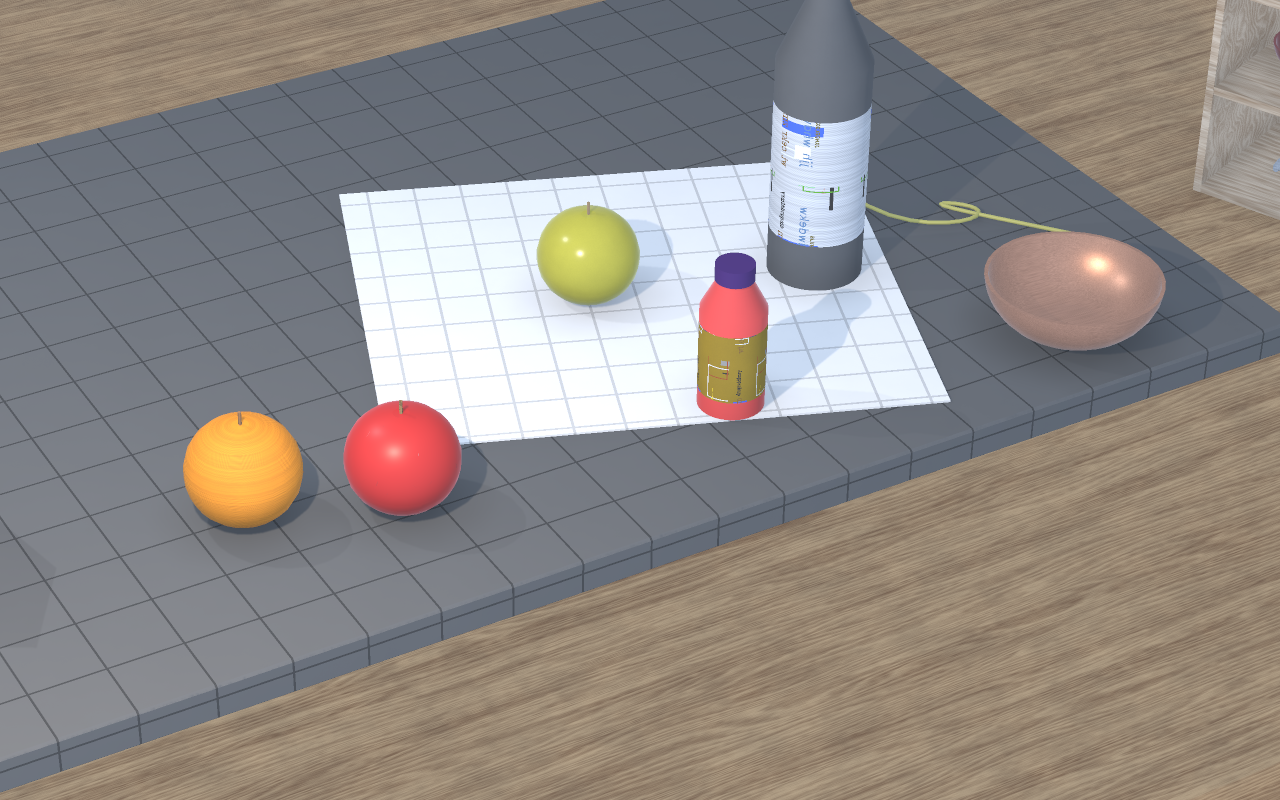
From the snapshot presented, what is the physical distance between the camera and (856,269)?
247.7 centimetres

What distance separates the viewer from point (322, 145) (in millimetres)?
2653

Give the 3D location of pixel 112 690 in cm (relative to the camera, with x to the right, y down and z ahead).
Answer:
(-34.5, 19.0, 204.5)

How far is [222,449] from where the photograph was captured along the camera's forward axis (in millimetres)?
2152

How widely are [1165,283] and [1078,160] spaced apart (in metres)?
1.73

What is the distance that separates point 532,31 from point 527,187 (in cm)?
28.6

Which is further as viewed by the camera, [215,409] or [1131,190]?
[1131,190]

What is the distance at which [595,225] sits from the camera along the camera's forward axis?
240.4cm

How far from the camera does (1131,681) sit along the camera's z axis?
320.3 cm

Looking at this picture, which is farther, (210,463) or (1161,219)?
(1161,219)

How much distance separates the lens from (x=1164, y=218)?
3983 millimetres

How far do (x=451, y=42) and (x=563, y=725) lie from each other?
728mm

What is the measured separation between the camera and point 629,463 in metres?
2.27

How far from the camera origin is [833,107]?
2.38 meters

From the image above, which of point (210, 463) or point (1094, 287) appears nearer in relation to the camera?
point (210, 463)

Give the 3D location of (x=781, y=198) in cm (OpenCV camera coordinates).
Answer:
(11.0, -15.7, 243.6)

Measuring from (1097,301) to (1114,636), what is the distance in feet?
2.91
